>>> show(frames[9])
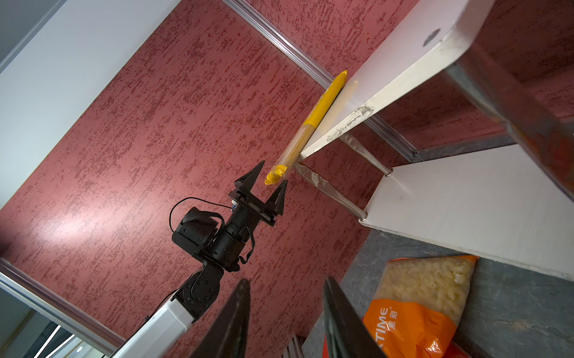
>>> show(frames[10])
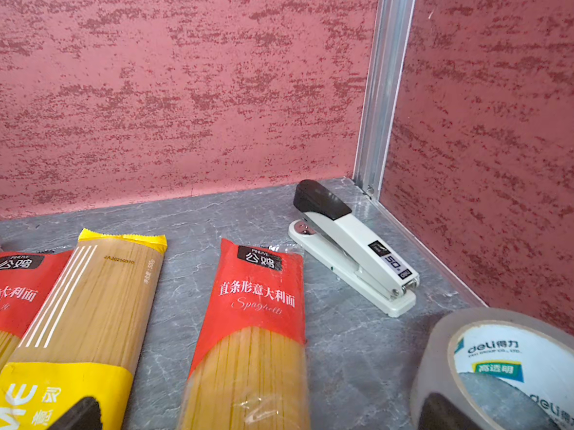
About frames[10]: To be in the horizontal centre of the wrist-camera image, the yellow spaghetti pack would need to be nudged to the right.
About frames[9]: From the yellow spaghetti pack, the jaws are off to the left as seen in the photo.
